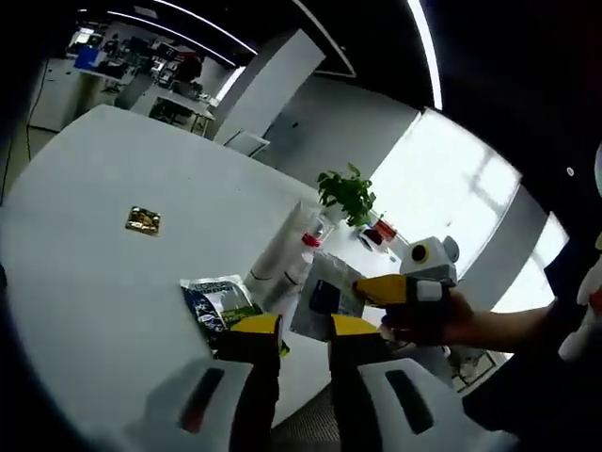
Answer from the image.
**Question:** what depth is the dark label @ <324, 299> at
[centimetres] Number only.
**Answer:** 13.0

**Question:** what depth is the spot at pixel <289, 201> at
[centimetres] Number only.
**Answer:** 95.4

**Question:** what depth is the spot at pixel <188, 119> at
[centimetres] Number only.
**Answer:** 259.7

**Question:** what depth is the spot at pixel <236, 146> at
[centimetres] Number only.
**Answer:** 125.5

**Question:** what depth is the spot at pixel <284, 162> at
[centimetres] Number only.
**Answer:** 335.0

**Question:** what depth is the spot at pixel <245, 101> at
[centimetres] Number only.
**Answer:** 233.9

